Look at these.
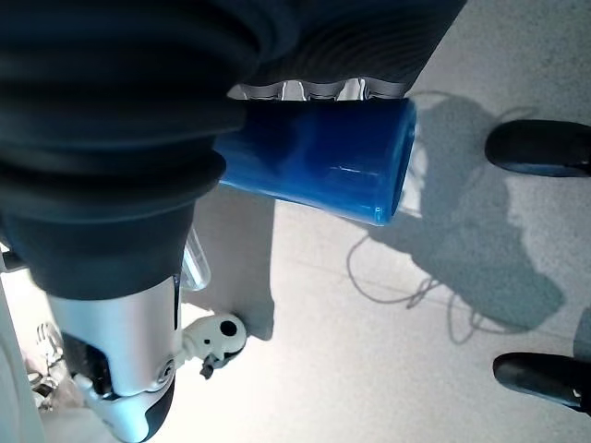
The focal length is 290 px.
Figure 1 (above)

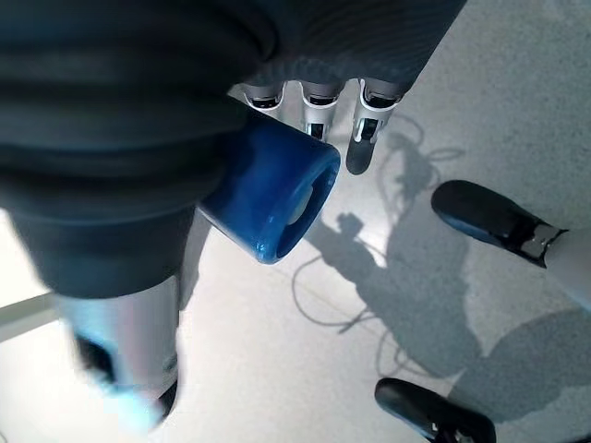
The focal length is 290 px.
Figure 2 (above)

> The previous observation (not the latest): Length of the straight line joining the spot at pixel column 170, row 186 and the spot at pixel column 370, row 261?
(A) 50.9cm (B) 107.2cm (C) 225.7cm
A
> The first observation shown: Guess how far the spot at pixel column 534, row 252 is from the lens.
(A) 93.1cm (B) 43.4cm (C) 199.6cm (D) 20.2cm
B
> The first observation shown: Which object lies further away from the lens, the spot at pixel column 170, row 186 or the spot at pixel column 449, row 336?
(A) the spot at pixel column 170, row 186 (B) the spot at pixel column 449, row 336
B
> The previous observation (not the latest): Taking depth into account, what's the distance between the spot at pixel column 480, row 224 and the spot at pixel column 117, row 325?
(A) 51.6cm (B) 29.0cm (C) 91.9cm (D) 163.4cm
A
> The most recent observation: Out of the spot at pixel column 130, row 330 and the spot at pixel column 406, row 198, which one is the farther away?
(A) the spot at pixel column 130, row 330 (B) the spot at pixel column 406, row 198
B
